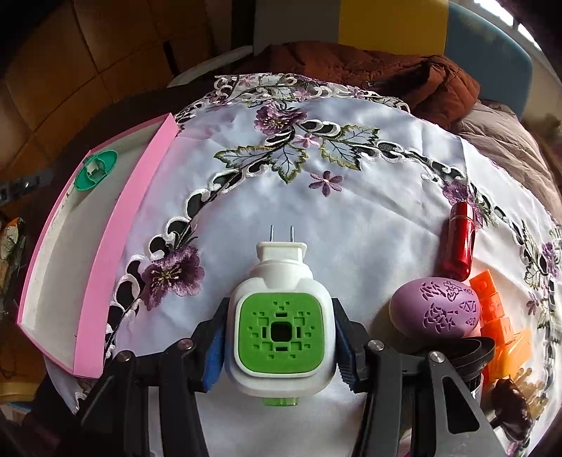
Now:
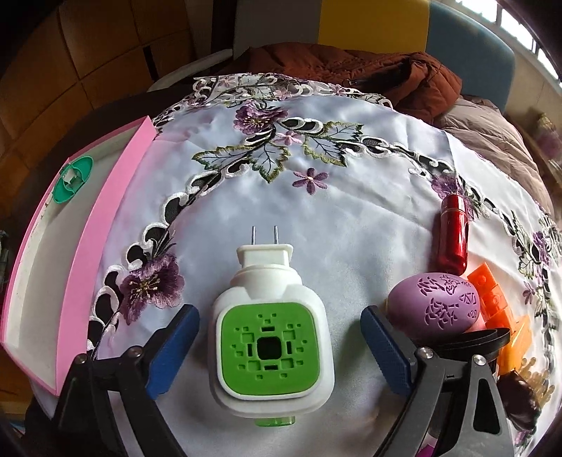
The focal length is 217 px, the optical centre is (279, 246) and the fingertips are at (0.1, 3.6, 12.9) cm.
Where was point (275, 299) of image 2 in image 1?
[289, 289]
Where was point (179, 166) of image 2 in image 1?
[201, 163]
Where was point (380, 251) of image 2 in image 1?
[388, 253]
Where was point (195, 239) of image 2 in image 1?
[216, 233]
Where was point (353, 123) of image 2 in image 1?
[370, 127]
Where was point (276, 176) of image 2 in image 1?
[294, 177]
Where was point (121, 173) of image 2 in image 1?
[145, 167]
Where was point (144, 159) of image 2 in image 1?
[167, 155]
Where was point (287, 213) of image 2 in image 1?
[303, 213]
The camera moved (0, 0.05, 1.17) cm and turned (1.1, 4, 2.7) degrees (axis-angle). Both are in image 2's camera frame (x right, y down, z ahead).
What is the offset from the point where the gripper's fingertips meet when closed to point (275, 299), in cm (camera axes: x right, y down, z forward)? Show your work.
In image 1: (289, 289)
Lens distortion: small
With the camera's turn undone = (289, 289) rotated by (-1.1, -4, -2.7) degrees = (276, 293)
Shift in y = 293 - 299 = -6 px, too small to triangulate
Depth by eye ~ 8.3 cm
Right of the camera = (x - centre x) * depth / focal length = (275 - 279) * 8.3 / 217 = -0.2 cm
Down from the camera = (y - centre y) * depth / focal length = (299 - 246) * 8.3 / 217 = 2.0 cm
From the fingertips = (right, down, depth) - fingertips = (-0.2, 2.0, 8.3) - (0.1, 3.6, 12.9) = (-0.3, -1.6, -4.6) cm
Between the fingers? no
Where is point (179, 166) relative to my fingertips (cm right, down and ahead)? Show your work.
In image 1: (201, 163)
Lens distortion: too large to triangulate
Depth by eye ~ 18.2 cm
Right of the camera ~ -9.6 cm
Down from the camera ~ -7.6 cm
From the fingertips = (right, down, depth) - fingertips = (-9.6, -7.6, 18.2) - (0.1, 3.6, 12.9) = (-9.7, -11.2, 5.3) cm
Between the fingers? no
